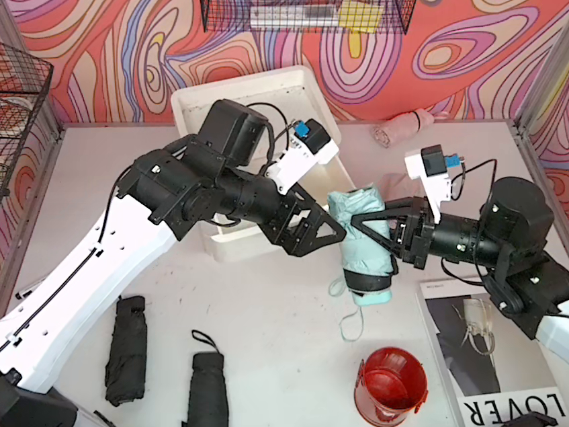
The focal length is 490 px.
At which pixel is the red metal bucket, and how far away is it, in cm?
(391, 383), 82.1 cm
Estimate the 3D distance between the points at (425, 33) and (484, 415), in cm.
75.3
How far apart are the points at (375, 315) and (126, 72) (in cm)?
77.0
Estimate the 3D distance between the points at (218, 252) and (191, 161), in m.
0.301
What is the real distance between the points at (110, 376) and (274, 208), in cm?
45.9
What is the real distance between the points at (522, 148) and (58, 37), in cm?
111.5
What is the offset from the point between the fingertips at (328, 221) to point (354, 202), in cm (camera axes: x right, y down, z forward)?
3.2, -2.7, -2.0
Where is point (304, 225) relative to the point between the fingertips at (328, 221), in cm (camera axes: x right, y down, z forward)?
-3.8, -0.5, -9.0
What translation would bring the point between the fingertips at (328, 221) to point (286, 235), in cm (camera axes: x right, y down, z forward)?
-5.9, 0.7, -8.2
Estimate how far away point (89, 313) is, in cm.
43.8
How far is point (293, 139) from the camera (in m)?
0.593
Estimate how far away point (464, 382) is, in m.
0.797
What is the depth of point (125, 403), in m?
0.809
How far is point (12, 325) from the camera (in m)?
0.422
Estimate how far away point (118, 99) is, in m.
1.210
